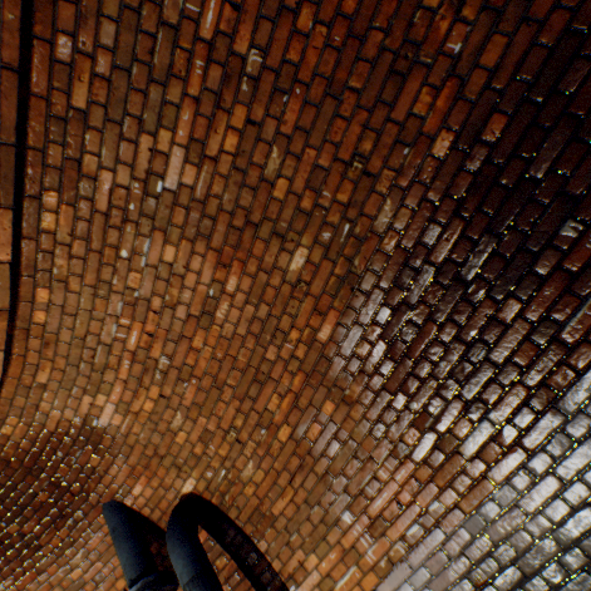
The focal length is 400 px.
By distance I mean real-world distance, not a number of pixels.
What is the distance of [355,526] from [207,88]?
9.76ft

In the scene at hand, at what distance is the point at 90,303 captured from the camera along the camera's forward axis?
282 cm

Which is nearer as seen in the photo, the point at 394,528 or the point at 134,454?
the point at 394,528

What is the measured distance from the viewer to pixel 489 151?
83.4 inches

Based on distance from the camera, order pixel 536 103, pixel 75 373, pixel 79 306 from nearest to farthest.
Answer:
1. pixel 536 103
2. pixel 79 306
3. pixel 75 373

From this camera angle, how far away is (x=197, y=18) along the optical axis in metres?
2.20

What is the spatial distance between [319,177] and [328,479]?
83.3 inches

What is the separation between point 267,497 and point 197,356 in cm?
133

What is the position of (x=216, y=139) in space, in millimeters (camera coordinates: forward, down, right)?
(2460, -908, -477)

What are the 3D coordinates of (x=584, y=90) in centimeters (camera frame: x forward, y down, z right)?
(189, -87, 124)

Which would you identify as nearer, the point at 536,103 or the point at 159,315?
the point at 536,103

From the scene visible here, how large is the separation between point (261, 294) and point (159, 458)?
189 cm

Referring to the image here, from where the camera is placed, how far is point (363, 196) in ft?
7.99

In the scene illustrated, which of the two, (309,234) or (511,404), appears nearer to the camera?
(511,404)

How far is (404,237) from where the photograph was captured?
2.39m

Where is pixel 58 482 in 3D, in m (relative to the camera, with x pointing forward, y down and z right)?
(3.43, 1.72, -2.18)

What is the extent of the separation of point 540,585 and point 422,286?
5.44 feet

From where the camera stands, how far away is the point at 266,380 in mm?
3021

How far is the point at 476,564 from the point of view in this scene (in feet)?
7.23

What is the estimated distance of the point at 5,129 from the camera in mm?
2063

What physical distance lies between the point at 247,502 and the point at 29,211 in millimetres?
2739

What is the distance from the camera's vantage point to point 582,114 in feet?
6.23

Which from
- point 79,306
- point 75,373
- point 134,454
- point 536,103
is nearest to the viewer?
point 536,103
